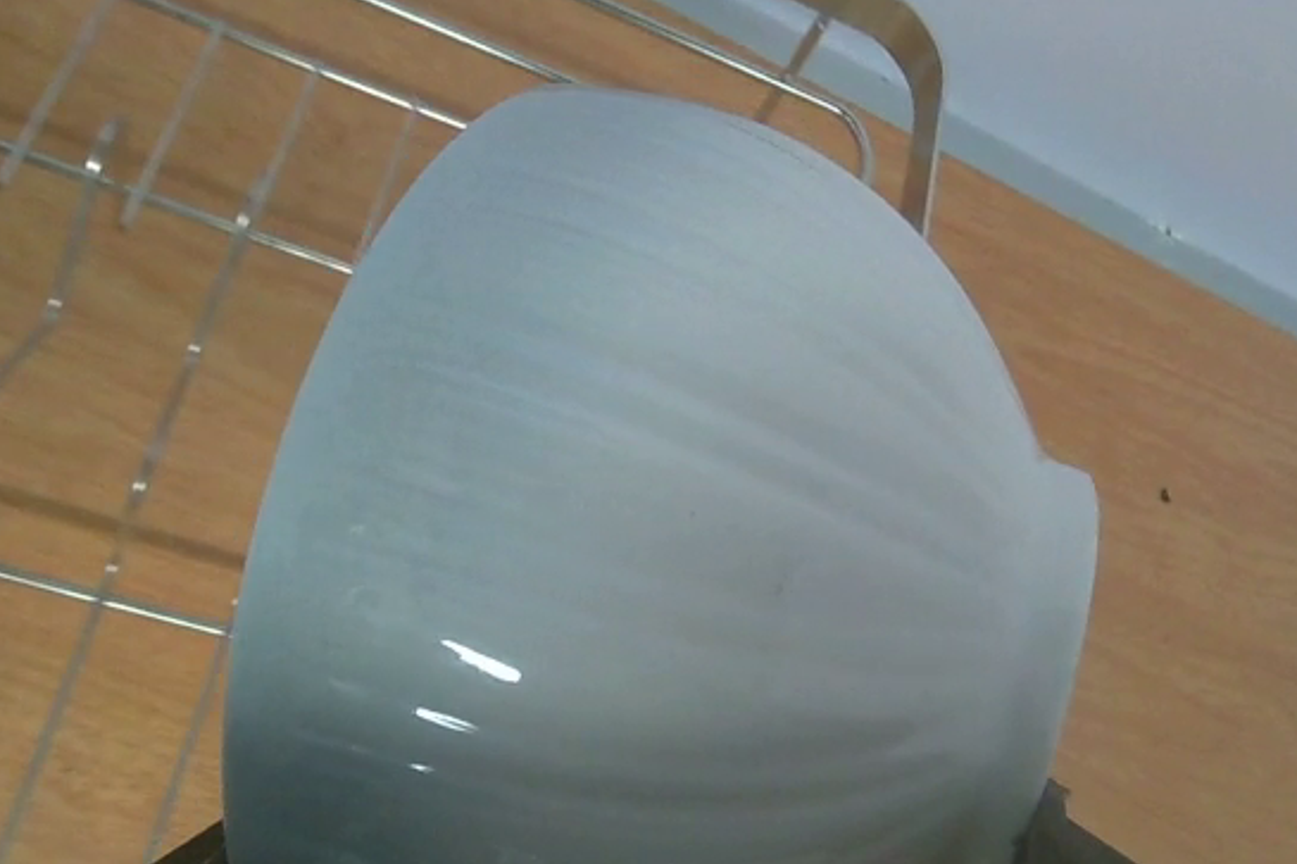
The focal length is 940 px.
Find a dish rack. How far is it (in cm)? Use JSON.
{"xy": [84, 391], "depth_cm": 26.5}
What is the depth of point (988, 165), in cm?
39.4
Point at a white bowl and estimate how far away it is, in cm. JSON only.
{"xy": [662, 617], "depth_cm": 7.0}
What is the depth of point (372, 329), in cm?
7.2
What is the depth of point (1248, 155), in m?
0.375
